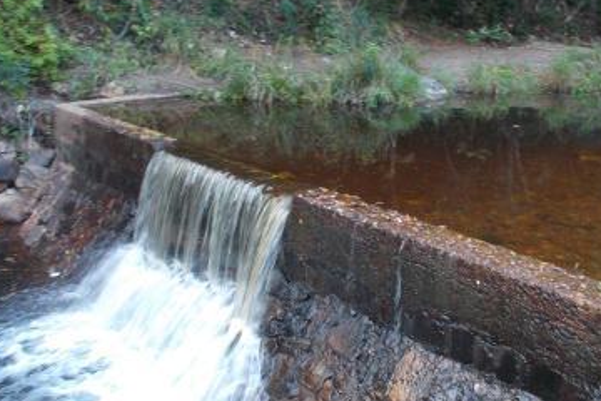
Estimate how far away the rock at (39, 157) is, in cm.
819.5
